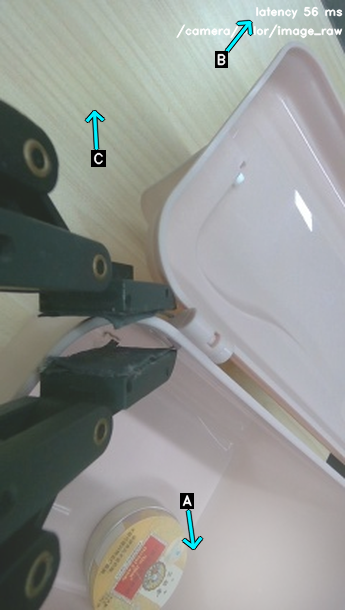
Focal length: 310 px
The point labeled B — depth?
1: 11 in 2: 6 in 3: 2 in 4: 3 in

1

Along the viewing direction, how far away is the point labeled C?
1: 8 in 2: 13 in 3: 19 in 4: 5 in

1

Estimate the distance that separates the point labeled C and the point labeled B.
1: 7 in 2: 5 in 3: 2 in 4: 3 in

1

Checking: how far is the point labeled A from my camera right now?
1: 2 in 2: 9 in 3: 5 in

2

